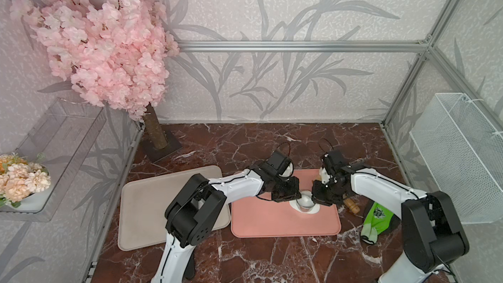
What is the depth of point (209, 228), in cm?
56.2
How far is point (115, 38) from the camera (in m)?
0.673
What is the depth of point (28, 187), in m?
0.493
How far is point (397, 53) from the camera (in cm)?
101.0
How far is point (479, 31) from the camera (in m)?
0.778
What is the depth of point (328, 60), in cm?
103.9
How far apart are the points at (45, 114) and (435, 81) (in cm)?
127.3
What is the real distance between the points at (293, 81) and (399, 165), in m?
0.575
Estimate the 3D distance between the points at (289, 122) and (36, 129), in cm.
93.1
